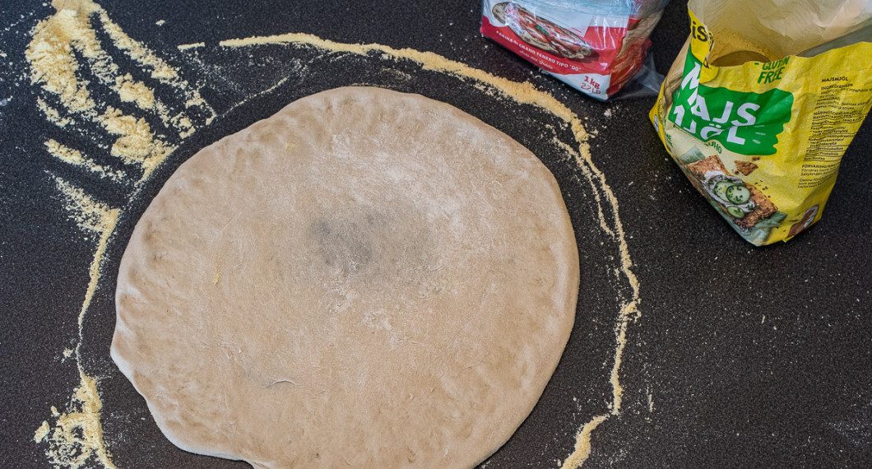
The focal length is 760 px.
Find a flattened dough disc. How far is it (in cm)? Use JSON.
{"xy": [349, 290], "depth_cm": 53.8}
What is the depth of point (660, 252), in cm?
55.4
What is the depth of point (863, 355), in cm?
53.2
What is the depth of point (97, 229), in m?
0.566
